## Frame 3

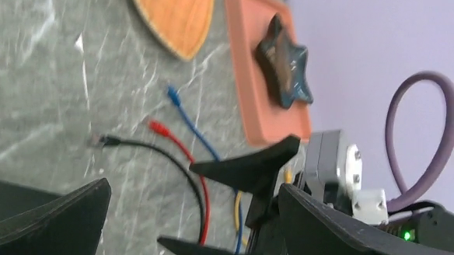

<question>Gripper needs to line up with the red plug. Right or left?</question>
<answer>Left.</answer>
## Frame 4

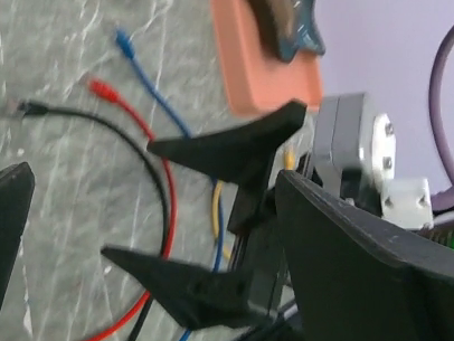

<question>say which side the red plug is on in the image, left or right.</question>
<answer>Left.</answer>
